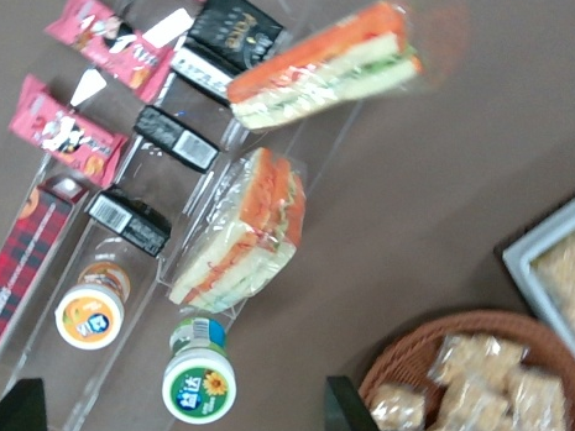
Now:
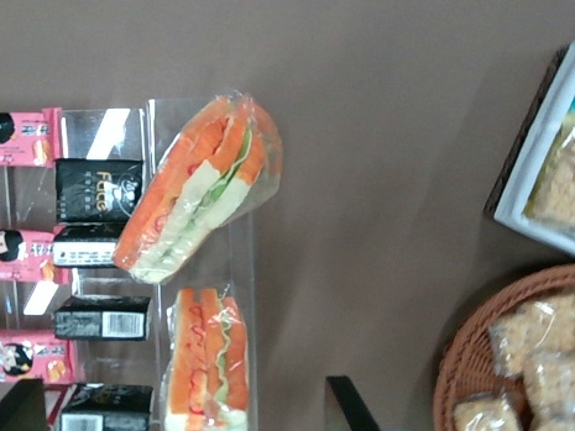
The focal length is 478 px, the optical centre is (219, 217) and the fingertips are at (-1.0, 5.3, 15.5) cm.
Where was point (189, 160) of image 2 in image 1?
[369, 28]
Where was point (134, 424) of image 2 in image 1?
[153, 237]
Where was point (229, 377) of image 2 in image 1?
[288, 222]
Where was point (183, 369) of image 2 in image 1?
[254, 198]
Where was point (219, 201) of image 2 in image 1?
[374, 76]
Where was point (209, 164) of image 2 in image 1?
[392, 37]
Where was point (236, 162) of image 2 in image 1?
[411, 48]
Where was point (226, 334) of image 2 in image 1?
[291, 196]
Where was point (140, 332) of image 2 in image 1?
[205, 164]
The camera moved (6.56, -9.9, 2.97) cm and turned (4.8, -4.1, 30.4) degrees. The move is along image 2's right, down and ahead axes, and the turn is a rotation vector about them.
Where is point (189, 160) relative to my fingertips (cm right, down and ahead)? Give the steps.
Same point in image 1: (369, 28)
Lens distortion: small
With the camera's turn undone = (369, 28) rotated by (-4.8, 4.1, -30.4) degrees = (295, 11)
Shift in y = 11 - 160 = -149 px
Pixels from centre = 11 - 217 = -206 px
Depth = (focal length · move down - pixels from centre · move ahead) / shift = (478 · (-9.9) - (-206) · 2.97) / (-149) = (-4732.2 - (-611.82)) / (-149) = -4120.38 / (-149) = 27.7 cm
Right of the camera = (x - centre x) · depth / focal length = (189 - 219) · 27.7 / 478 = -1.7 cm
Down from the camera = (y - centre y) · depth / focal length = (160 - 217) · 27.7 / 478 = -3.3 cm
Offset = (right, down, depth) - fingertips = (-1.7, -3.3, 27.7) - (-1.0, 5.3, 15.5) = (-0.7, -8.6, 12.2) cm
Between the fingers? no
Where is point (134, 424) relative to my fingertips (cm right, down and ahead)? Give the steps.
Same point in image 1: (153, 237)
Lens distortion: small
With the camera's turn undone = (153, 237) rotated by (-4.8, 4.1, -30.4) degrees = (215, 297)
Shift in y = 297 - 424 = -127 px
Pixels from centre = 297 - 217 = 80 px
Depth = (focal length · move down - pixels from centre · move ahead) / shift = (478 · (-9.9) - 80 · 2.97) / (-127) = (-4732.2 - 237.6) / (-127) = -4969.8 / (-127) = 39.1 cm
Right of the camera = (x - centre x) · depth / focal length = (134 - 219) · 39.1 / 478 = -7.0 cm
Down from the camera = (y - centre y) · depth / focal length = (424 - 217) · 39.1 / 478 = 16.9 cm
Offset = (right, down, depth) - fingertips = (-7.0, 16.9, 39.1) - (-1.0, 5.3, 15.5) = (-6.0, 11.6, 23.6) cm
Between the fingers? no
